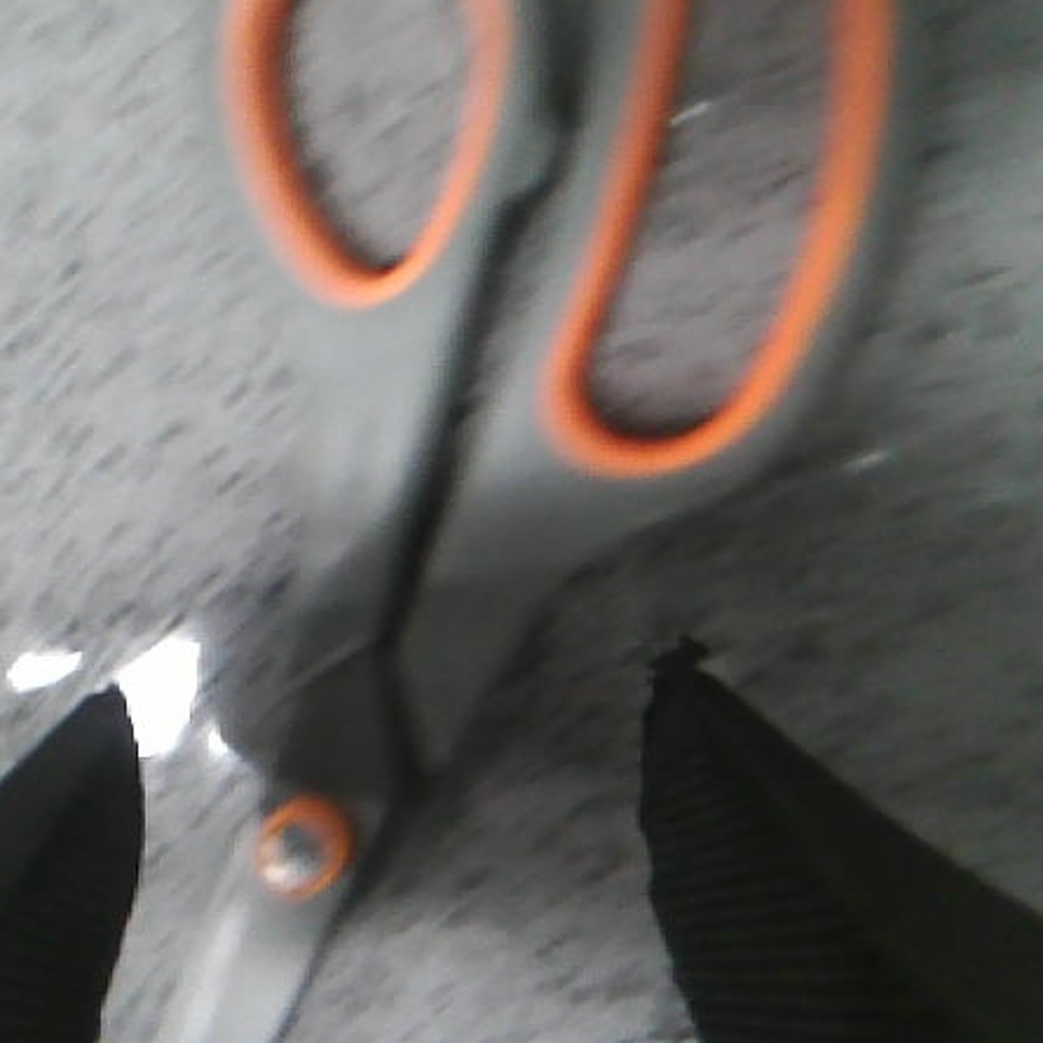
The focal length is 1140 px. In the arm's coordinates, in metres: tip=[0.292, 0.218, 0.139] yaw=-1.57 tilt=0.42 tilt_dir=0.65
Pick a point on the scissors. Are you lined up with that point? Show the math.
Scissors: pixel (444, 537)
Going straight down, the gripper lands at: (457, 709)
Gap right in the image ≈ 0.000 m
Gap up in the image ≈ 0.021 m
Image right, in the arm's axes = (cos(yaw), sin(yaw)) = (cos(-1.57), sin(-1.57)) = (0.001, -1.000)
Image up, in the arm's axes = (-sin(yaw), cos(yaw)) = (1.000, 0.001)
Move = gap right * image right + gap up * image up = 0.000 * (0.001, -1.000) + 0.021 * (1.000, 0.001) = (0.021, 0.000) m
Target = tip + move = (0.292, 0.218) + (0.021, 0.000) = (0.313, 0.218) m
Distance to move = sqrt(0.021^2 + 0.000^2) = 0.021 m
Lined up (within 0.02 m)? 0.021 >= 0.02, so no
